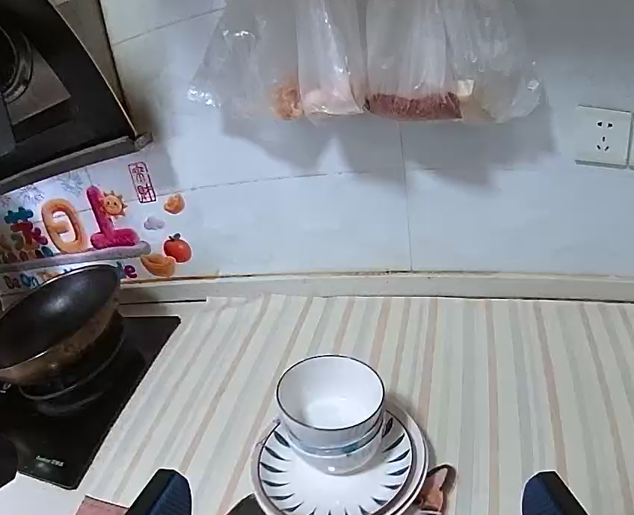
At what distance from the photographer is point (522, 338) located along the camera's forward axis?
0.67 meters

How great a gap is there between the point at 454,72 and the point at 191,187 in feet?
1.61

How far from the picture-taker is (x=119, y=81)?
2.361 ft

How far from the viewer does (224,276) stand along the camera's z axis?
0.90 meters

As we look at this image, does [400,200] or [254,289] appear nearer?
[400,200]

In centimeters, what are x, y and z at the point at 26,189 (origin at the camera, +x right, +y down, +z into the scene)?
(-65.3, -18.3, 88.8)

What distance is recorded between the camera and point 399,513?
0.42m

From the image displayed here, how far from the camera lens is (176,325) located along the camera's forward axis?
0.86 m

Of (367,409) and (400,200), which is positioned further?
(400,200)

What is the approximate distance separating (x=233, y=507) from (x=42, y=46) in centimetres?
69.4

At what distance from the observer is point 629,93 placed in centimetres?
53.6

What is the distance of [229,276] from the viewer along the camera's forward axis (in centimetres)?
89.3

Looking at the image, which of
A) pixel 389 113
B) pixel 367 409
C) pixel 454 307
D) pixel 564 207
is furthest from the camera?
pixel 454 307

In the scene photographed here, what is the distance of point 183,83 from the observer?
2.309 ft

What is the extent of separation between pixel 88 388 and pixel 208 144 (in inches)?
17.88

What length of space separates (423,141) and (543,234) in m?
0.25

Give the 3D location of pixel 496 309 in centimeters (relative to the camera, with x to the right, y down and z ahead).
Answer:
(30.3, 8.3, 73.9)

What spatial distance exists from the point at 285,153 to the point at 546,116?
1.329ft

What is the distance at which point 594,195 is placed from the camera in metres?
0.64

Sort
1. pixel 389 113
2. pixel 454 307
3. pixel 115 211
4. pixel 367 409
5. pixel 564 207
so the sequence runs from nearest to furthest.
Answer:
pixel 367 409 → pixel 389 113 → pixel 564 207 → pixel 454 307 → pixel 115 211

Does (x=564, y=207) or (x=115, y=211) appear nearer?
(x=564, y=207)

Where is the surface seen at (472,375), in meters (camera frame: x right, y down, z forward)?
(0.224, 0.166, 0.620)

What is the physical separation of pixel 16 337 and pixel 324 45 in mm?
736
